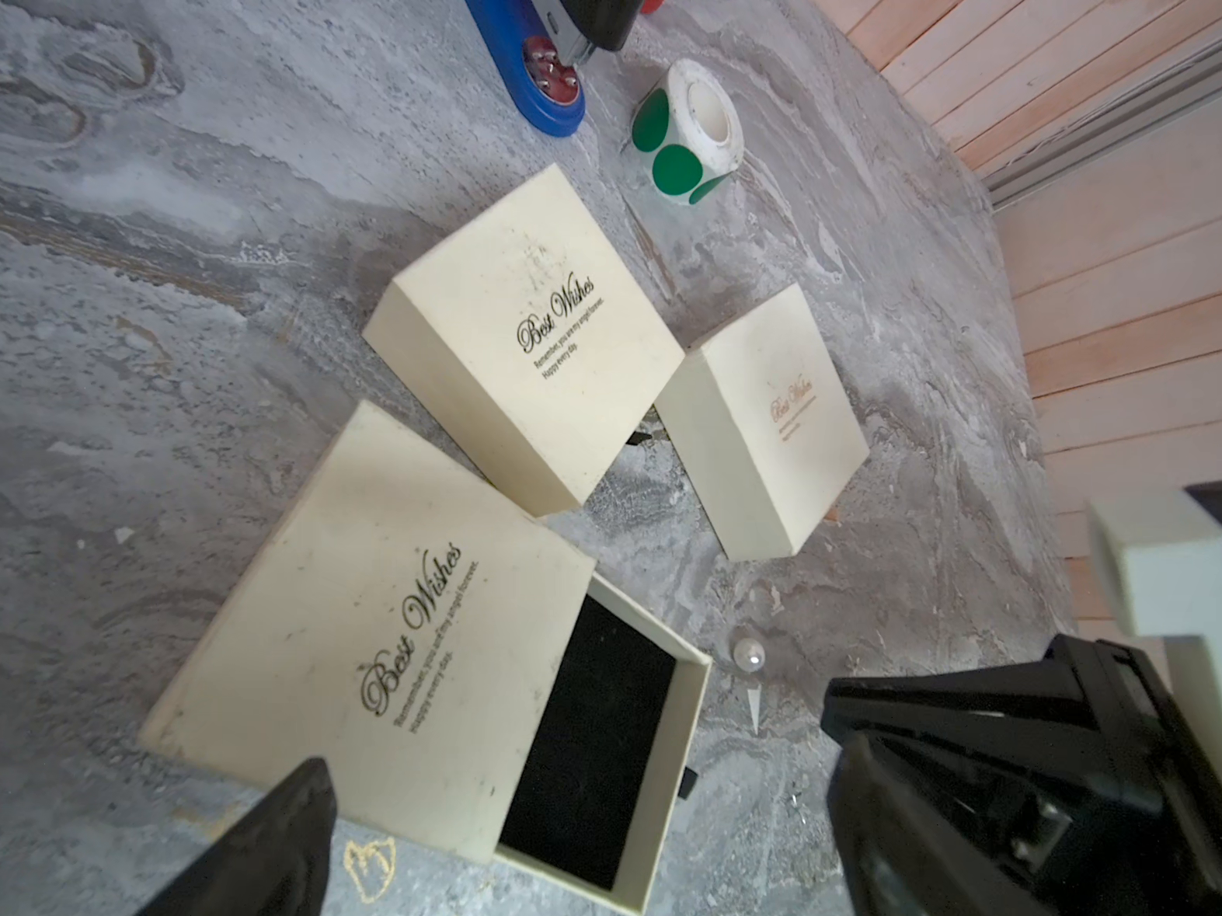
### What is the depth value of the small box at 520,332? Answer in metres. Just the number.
0.156

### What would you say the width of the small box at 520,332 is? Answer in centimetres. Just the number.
8.3

